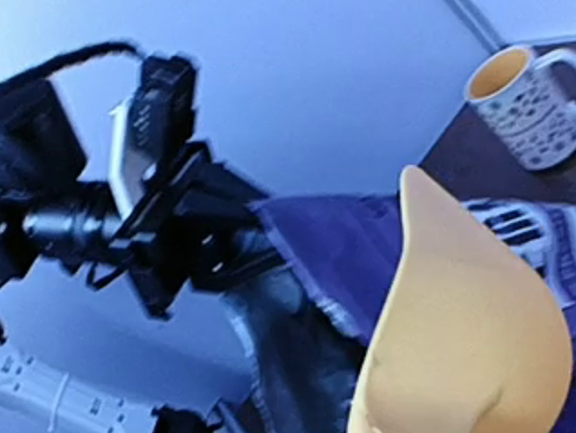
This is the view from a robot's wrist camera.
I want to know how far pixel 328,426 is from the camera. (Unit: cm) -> 30 cm or so.
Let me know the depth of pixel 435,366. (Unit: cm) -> I'd say 11 cm.
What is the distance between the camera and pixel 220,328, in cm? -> 87 cm or so.
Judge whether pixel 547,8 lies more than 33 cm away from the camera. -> yes
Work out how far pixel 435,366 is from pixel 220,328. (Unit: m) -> About 0.78 m, straight-line.
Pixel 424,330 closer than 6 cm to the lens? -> no
